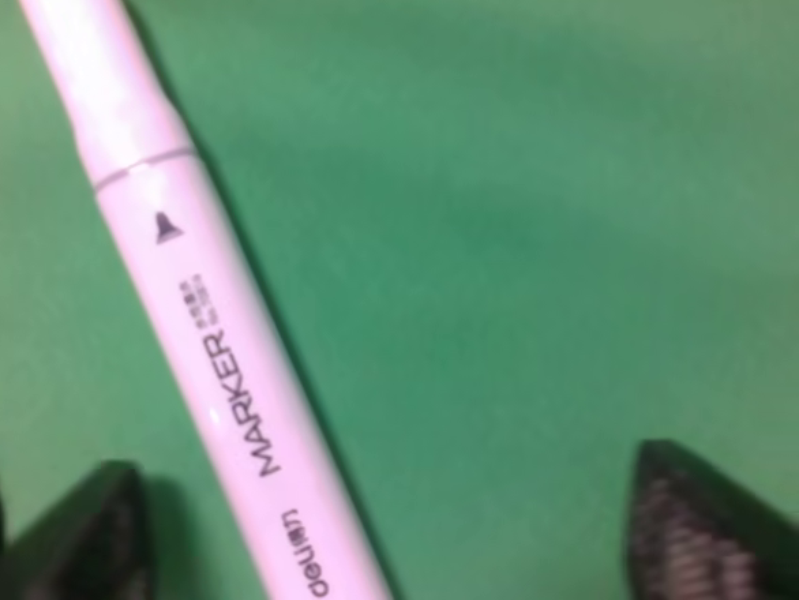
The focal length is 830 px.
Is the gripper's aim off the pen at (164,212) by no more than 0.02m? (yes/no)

no

